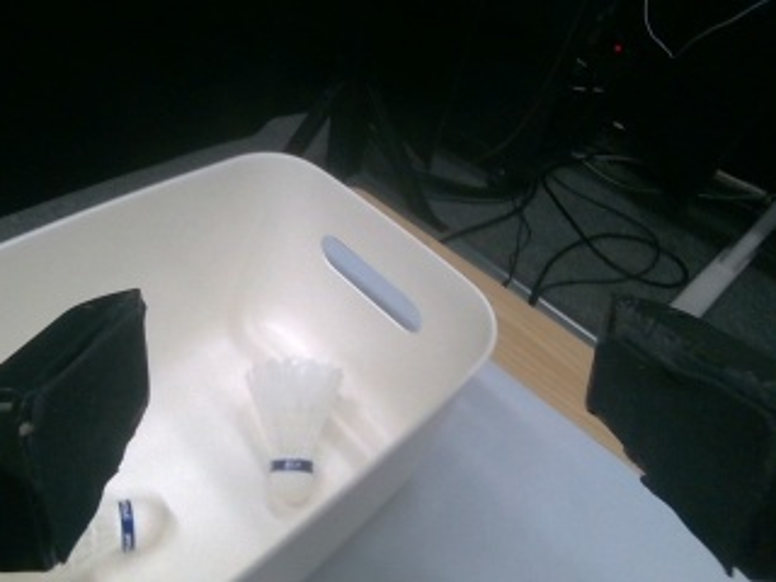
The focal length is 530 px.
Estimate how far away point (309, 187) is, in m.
0.314
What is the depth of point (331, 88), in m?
1.432
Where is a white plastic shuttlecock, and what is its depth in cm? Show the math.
Pixel: (292, 381)
Edges: (269, 473), (299, 360)
Size in the image = √((299 − 269)² + (473 − 360)²) = 117 px
Physical size ≈ 8.0 cm
Distance = focal length × physical size ÷ size in the image = 530 × 8.0 ÷ 117 = 36.2 cm
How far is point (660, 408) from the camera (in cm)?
7.3
